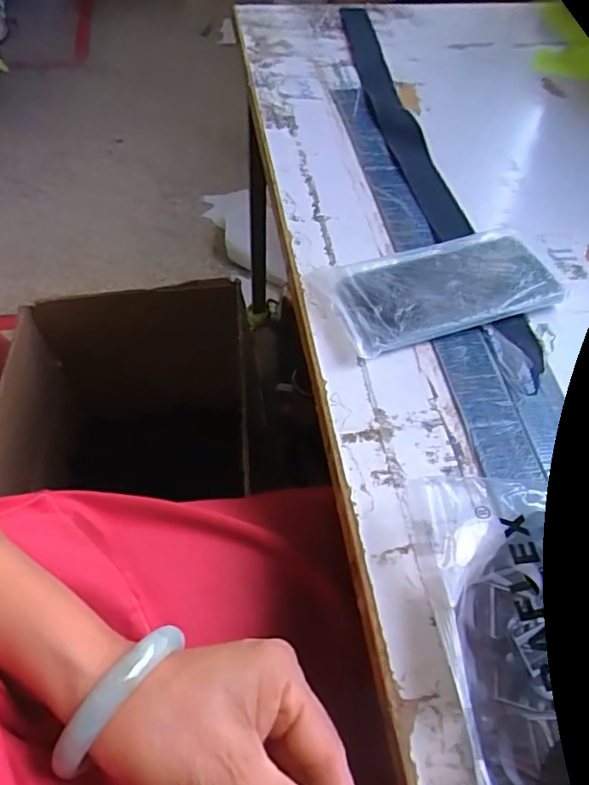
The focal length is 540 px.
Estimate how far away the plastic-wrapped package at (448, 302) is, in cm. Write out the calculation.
Endpoints: (342, 318), (542, 262)
True size ≈ 16.3 cm
Size in the image = √((542 − 342)² + (318 − 262)²) = 208 px
Distance from the camera = focal length × true size / size in the image = 540 × 16.3 / 208 = 42.3 cm
